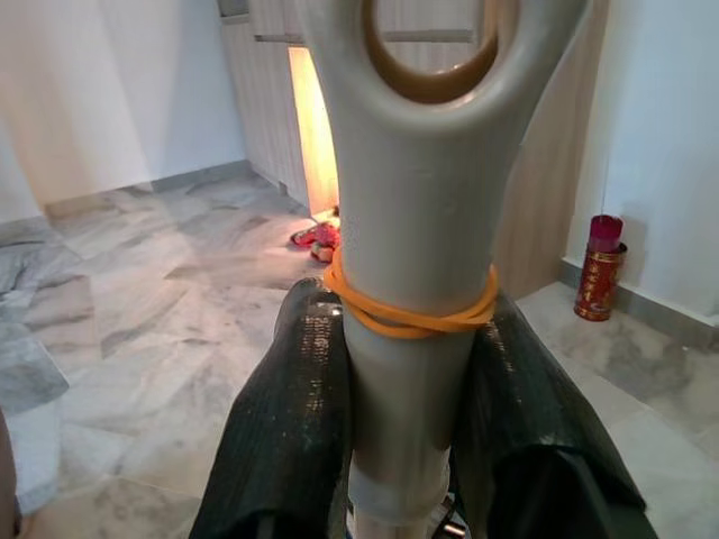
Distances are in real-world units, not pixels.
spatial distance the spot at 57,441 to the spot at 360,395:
51 inches
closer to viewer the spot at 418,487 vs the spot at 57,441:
the spot at 418,487
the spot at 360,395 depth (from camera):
3 inches
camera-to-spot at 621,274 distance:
52 inches
